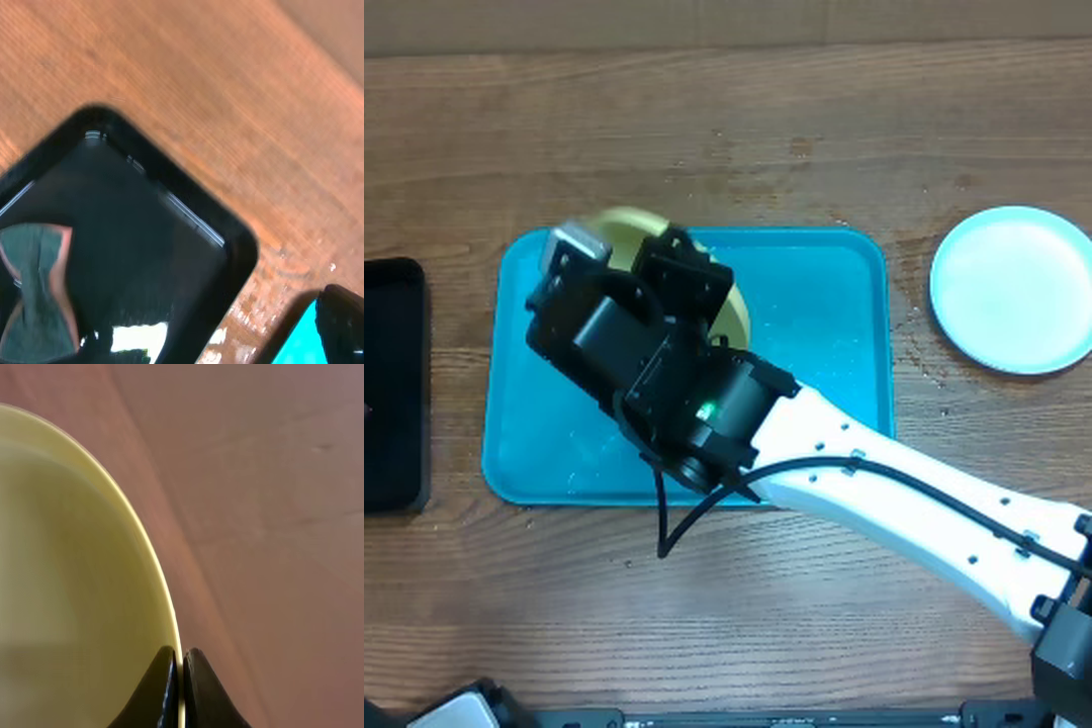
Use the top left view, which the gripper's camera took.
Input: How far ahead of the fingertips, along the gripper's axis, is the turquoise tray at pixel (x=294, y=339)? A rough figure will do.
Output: 13 cm
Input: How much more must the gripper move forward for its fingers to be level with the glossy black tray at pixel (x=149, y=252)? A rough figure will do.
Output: 15 cm
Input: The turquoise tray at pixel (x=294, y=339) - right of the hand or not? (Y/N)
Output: Y
